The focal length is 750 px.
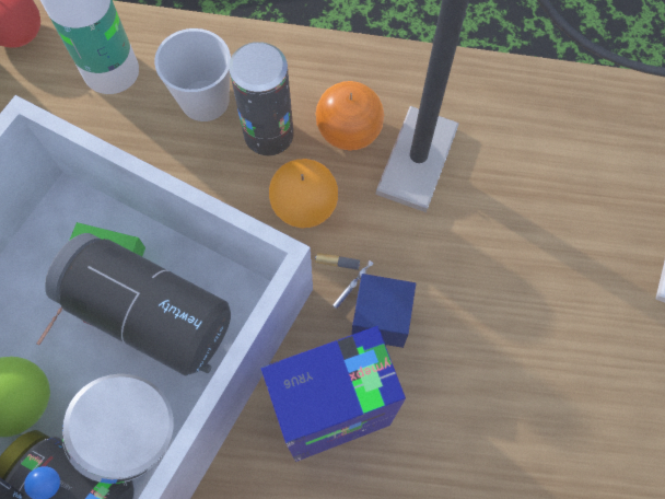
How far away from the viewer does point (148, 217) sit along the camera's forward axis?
30.84 inches

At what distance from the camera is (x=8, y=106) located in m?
0.69

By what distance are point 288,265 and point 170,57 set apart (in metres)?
0.28

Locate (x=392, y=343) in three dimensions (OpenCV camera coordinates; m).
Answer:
(0.058, 0.091, 0.728)

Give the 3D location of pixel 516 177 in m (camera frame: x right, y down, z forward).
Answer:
(0.200, -0.078, 0.804)

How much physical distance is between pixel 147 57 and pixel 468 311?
0.45 meters

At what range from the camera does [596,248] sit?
77.6cm

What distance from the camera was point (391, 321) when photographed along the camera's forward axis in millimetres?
692

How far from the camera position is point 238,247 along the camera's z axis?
2.333 ft

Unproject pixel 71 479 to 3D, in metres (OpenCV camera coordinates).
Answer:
(-0.210, 0.187, 0.626)

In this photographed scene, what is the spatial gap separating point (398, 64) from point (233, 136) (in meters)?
0.20

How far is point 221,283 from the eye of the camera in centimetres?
75.9

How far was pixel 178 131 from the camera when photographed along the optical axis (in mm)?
821

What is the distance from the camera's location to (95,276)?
2.170ft

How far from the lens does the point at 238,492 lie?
2.272 ft

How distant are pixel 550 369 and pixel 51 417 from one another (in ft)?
1.56
